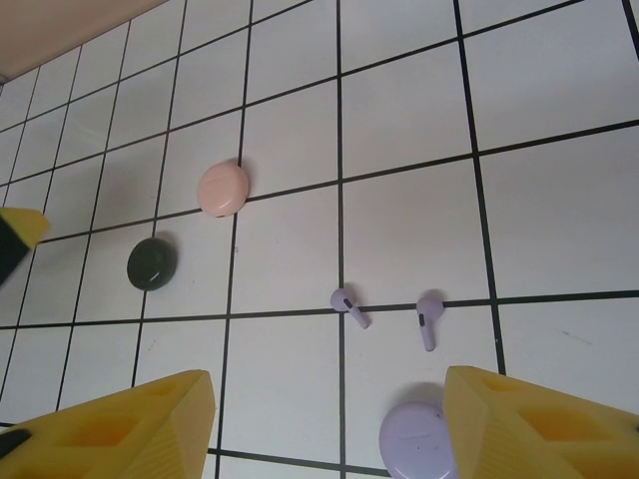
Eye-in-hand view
the spot at pixel [615, 170] z-depth: 9.0 inches.
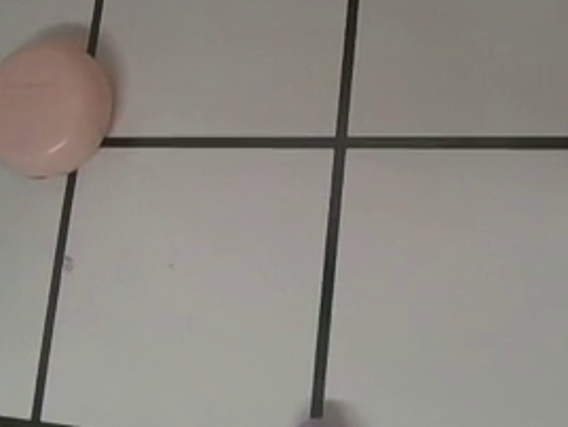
the spot at pixel [457, 83] z-depth: 10.2 inches.
